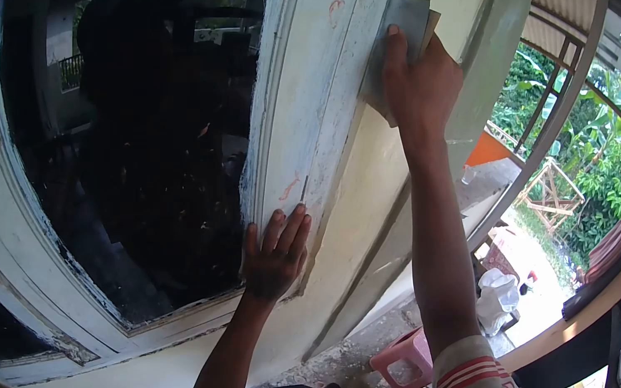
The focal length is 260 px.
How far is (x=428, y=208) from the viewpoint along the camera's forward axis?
10.10 inches

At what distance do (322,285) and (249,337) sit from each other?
281 mm

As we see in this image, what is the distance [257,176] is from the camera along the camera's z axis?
301 millimetres

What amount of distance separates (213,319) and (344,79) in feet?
1.539

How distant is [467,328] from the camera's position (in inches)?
9.59

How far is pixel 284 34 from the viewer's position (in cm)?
19.6

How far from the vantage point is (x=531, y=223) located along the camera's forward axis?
156.33 inches

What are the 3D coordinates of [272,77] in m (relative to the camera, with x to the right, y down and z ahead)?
(-0.037, -0.111, 0.225)

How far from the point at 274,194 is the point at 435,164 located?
0.644ft

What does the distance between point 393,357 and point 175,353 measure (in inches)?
53.15

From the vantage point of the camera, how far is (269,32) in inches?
7.70

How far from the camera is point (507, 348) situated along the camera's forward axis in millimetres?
1482

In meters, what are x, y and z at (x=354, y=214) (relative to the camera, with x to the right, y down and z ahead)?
(0.080, 0.037, 0.464)

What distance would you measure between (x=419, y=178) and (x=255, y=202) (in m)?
0.202

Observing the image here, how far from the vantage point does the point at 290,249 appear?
368 millimetres

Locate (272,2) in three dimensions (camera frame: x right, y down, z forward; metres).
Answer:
(-0.036, -0.167, 0.174)

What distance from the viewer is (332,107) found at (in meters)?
0.283
